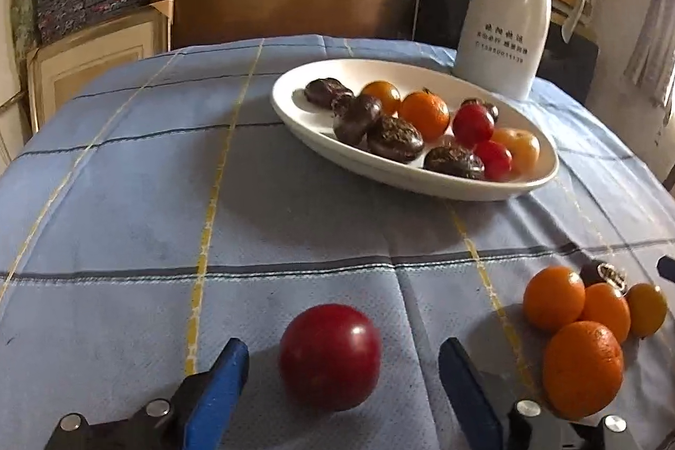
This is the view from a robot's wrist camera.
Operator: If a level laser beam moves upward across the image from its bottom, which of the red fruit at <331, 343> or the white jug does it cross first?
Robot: the red fruit
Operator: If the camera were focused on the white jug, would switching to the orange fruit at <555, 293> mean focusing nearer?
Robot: yes
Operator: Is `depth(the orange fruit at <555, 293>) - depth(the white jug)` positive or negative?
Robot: negative
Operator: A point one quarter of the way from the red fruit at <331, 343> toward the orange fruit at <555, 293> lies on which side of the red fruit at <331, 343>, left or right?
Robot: right
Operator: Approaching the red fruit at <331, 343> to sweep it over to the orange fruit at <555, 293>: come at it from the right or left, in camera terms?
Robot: left
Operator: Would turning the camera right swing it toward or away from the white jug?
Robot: toward
